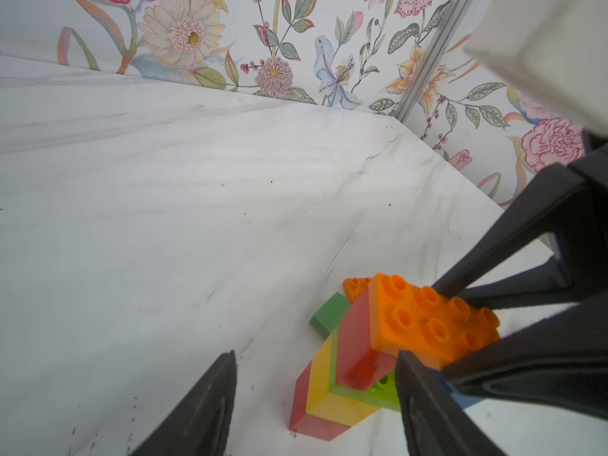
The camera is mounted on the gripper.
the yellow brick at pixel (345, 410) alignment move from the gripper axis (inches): 0.6 to the right, then 2.4 down
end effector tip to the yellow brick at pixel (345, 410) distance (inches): 2.5
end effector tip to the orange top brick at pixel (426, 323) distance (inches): 1.8
